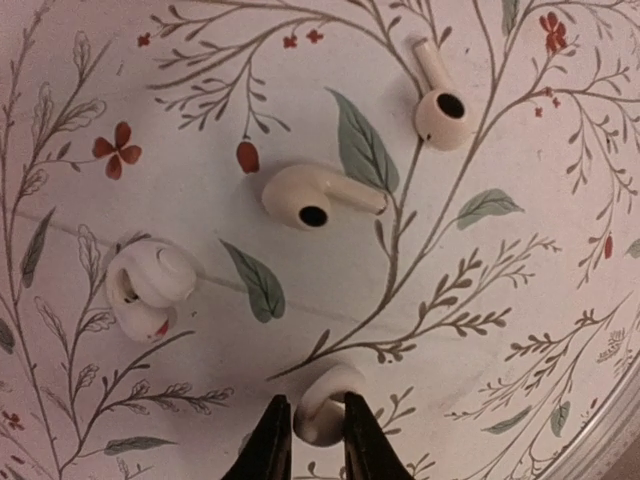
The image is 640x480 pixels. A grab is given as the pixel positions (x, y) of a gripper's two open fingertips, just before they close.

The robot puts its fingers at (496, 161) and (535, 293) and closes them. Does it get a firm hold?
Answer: No

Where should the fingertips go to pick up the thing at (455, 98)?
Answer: [[380, 145], [476, 106]]

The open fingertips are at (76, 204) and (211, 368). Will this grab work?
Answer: Yes

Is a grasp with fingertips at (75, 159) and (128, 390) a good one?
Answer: No

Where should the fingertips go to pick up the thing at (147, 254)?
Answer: [[90, 225], [210, 339]]

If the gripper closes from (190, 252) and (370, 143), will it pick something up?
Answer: No

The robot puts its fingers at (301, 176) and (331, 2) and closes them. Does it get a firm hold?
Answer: No

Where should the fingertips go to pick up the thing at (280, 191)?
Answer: [[299, 94], [313, 286]]

